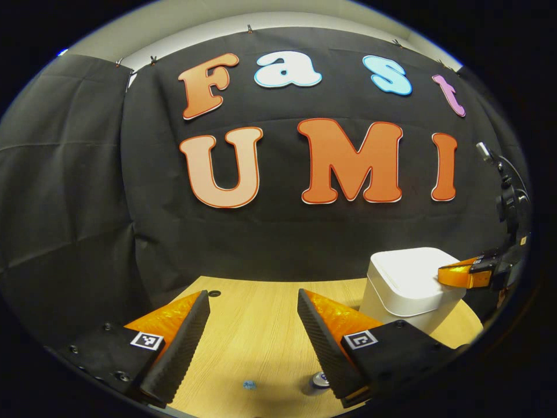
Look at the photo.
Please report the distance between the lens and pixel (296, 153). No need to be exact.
0.56 metres

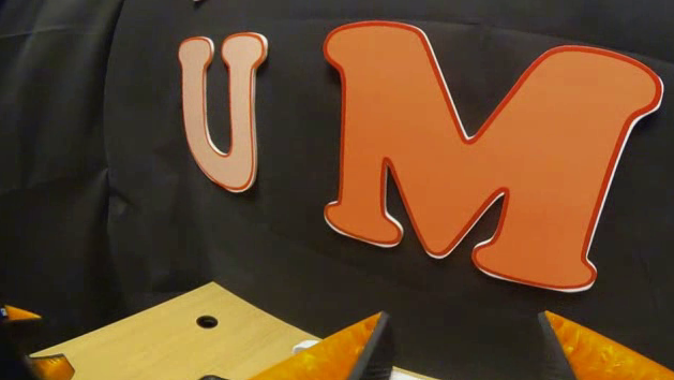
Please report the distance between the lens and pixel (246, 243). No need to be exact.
0.62 metres

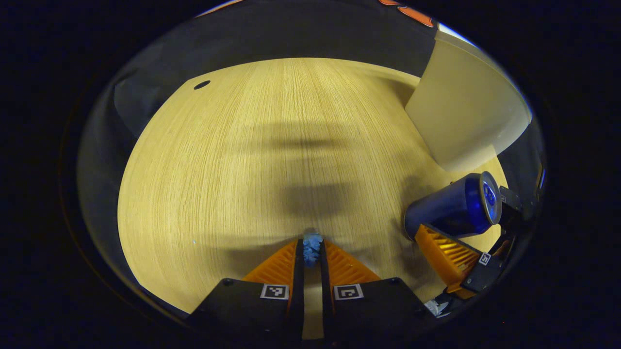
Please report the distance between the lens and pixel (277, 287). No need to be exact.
0.06 metres

